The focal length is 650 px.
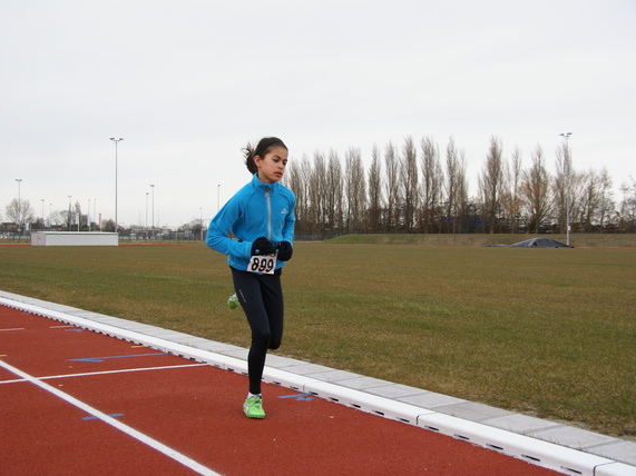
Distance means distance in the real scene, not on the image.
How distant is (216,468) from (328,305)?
9199mm

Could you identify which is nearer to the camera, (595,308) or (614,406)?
(614,406)

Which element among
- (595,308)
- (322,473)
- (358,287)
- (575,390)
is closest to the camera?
(322,473)

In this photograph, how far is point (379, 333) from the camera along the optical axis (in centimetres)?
955

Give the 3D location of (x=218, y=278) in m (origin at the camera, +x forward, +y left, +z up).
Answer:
(20.62, 3.15, -1.29)

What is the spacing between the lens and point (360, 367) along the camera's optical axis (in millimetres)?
7038

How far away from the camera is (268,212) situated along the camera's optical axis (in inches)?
201

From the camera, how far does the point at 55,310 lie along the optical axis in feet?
37.7

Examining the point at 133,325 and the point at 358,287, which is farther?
the point at 358,287

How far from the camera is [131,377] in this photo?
6.43m

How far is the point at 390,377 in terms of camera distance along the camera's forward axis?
21.4ft

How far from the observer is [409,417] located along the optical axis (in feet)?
16.1

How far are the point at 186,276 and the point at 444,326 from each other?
510 inches

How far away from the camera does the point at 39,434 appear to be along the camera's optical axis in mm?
4562

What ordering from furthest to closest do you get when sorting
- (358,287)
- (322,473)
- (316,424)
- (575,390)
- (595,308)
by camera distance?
(358,287) → (595,308) → (575,390) → (316,424) → (322,473)

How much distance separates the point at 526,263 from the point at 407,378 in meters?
27.0

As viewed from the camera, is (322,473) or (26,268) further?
(26,268)

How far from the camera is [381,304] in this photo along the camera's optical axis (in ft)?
43.9

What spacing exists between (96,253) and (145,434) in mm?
41637

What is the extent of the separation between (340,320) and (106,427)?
6.39 meters

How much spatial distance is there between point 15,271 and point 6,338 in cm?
1588

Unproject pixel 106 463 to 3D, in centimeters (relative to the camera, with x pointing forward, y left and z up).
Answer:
(401, 131, -140)

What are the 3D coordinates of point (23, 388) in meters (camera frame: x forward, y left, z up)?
(5.93, 2.70, -1.38)
